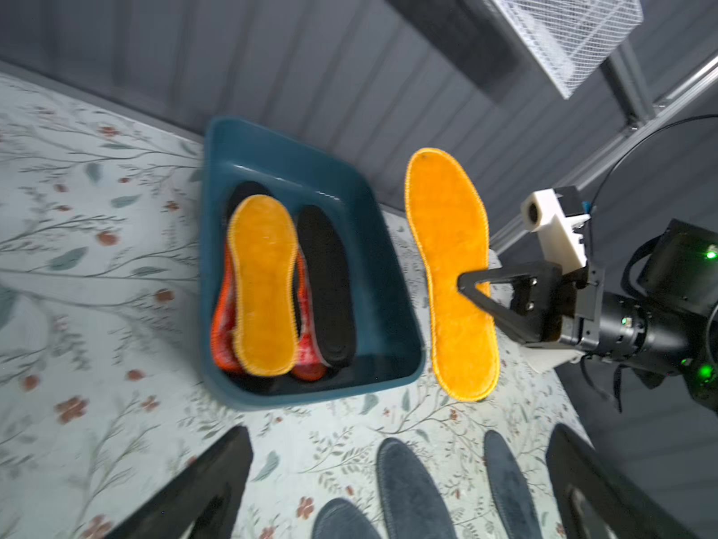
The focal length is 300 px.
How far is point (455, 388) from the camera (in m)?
0.26
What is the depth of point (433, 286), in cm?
27.6
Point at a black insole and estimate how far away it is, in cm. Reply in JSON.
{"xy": [321, 245], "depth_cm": 42.2}
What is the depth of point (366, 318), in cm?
43.3
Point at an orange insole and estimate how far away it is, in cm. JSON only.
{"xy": [447, 218], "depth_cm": 29.4}
